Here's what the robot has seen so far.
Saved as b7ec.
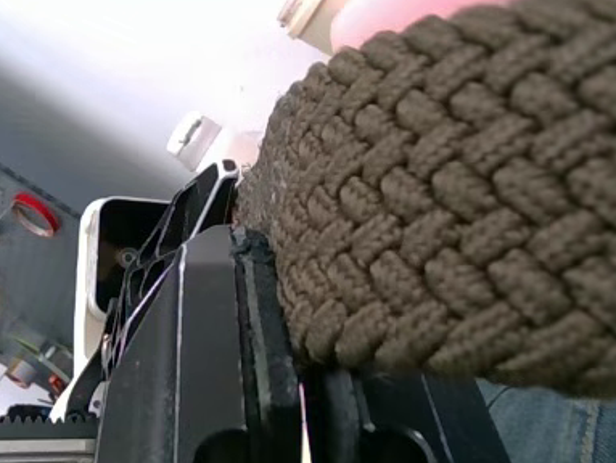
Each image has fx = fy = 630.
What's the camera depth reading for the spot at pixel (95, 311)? The camera sees the spot at pixel (95, 311) at a depth of 7.6 inches.
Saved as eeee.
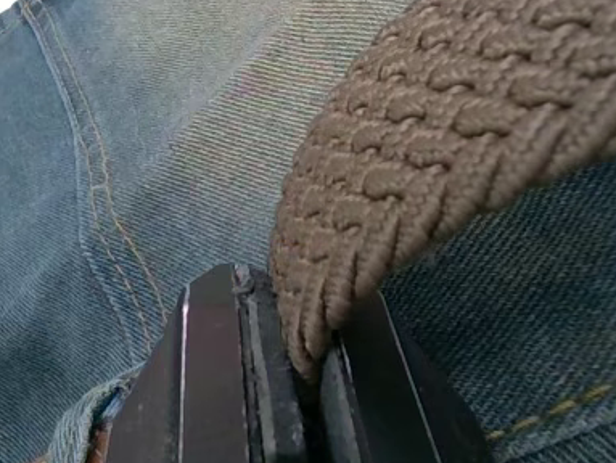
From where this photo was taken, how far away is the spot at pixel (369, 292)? Looking through the camera, the spot at pixel (369, 292) is about 2.5 inches away.
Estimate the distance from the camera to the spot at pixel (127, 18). The estimated depth of the spot at pixel (127, 18) from the camera is 7.9 inches.
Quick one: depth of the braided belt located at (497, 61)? Along the camera's viewing axis, the braided belt located at (497, 61) is 2.4 inches out.
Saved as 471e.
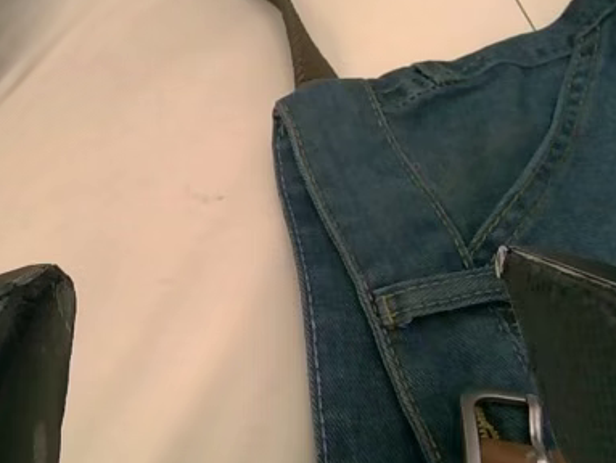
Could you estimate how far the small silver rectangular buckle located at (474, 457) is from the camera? Judging by eye, the small silver rectangular buckle located at (474, 457) is 6.1 inches from the camera.
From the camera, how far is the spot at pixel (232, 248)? In camera coordinates, the spot at pixel (232, 248) has a depth of 9.4 inches.
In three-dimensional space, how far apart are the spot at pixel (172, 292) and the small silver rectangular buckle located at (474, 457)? The straight-line distance between the spot at pixel (172, 292) and the small silver rectangular buckle located at (474, 457) is 4.8 inches.
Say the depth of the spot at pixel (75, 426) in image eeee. The depth of the spot at pixel (75, 426) in image eeee is 3.7 inches.
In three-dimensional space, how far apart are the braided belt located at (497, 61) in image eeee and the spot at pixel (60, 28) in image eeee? Between the braided belt located at (497, 61) in image eeee and the spot at pixel (60, 28) in image eeee, the distance is 8.1 inches.
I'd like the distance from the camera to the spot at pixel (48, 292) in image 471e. The distance between the lens and the spot at pixel (48, 292) in image 471e is 3.2 inches.
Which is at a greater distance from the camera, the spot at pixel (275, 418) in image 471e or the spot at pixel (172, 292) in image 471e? Of the spot at pixel (275, 418) in image 471e and the spot at pixel (172, 292) in image 471e, the one with the larger depth is the spot at pixel (172, 292) in image 471e.
